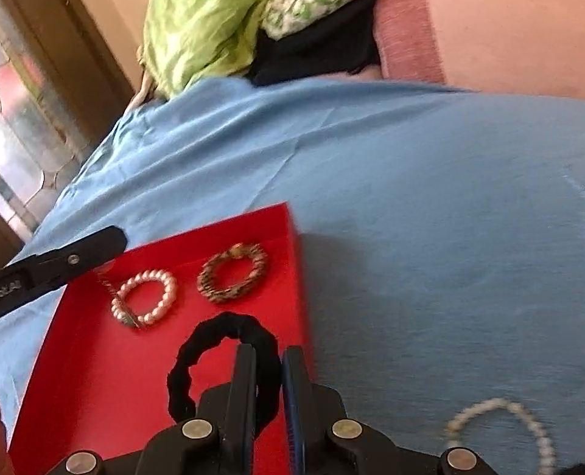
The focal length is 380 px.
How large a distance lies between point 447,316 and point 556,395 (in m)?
0.09

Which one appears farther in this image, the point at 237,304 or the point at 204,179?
the point at 204,179

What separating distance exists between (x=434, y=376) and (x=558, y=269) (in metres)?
0.12

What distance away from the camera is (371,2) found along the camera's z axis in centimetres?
49.5

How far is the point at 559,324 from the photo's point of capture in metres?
0.19

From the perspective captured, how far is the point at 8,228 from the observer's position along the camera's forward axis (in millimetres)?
782

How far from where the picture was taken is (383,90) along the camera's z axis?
49.1 centimetres

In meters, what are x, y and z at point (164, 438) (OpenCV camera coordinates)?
(-0.027, 0.044, 0.070)

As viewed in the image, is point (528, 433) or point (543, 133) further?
point (543, 133)

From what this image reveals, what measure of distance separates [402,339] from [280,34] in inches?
21.84

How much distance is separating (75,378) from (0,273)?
196 millimetres

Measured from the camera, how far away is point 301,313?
0.24 m

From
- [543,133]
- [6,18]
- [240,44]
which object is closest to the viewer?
[543,133]

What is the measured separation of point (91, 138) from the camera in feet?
3.27

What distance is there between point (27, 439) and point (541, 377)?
362 millimetres

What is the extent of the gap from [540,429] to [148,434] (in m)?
0.25

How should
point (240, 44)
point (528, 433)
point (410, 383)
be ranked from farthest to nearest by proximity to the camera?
point (240, 44) > point (410, 383) > point (528, 433)

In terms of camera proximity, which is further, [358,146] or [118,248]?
[358,146]

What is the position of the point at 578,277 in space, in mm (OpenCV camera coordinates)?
(202, 24, 205)

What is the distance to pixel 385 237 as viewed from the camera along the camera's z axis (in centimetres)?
29.7

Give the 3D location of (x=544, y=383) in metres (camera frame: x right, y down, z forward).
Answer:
(0.147, 0.080, 0.168)

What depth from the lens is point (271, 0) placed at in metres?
0.56

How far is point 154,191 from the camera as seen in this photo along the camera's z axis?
1.477ft
